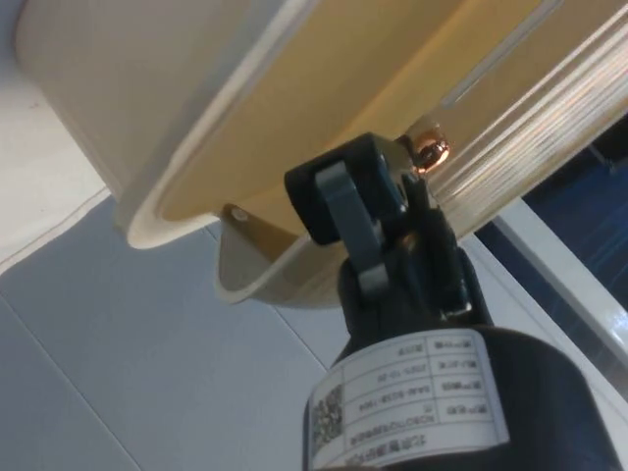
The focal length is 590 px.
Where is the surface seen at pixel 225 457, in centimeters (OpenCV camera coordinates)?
(-19.1, 44.6, 126.4)

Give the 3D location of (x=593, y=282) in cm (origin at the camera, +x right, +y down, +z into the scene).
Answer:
(91.1, 11.8, 197.8)

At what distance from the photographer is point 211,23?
0.26 meters

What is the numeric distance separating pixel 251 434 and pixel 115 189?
1.03m

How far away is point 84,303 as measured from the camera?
126.0cm

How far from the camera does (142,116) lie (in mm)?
294

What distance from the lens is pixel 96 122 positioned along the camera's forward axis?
0.32 metres

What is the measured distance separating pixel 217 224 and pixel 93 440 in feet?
1.69

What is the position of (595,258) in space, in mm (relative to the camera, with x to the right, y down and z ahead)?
(1040, 46, 2244)

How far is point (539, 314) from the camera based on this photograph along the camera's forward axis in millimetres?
1356

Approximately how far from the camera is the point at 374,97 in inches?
19.86

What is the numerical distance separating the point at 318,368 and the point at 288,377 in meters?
0.07

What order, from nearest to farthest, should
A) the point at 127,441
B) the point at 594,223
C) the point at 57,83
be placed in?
1. the point at 57,83
2. the point at 127,441
3. the point at 594,223

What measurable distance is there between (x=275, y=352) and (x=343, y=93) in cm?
87.8

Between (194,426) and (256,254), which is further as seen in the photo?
(194,426)

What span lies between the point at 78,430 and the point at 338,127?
1.02 meters

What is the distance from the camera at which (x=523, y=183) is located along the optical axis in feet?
1.08

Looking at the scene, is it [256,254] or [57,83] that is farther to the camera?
[256,254]

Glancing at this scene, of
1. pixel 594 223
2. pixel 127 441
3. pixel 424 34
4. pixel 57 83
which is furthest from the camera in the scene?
pixel 594 223

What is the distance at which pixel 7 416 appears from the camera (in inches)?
48.62

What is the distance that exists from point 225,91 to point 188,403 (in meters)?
1.10

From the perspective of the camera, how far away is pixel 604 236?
88.97 inches

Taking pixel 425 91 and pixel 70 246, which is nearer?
pixel 425 91
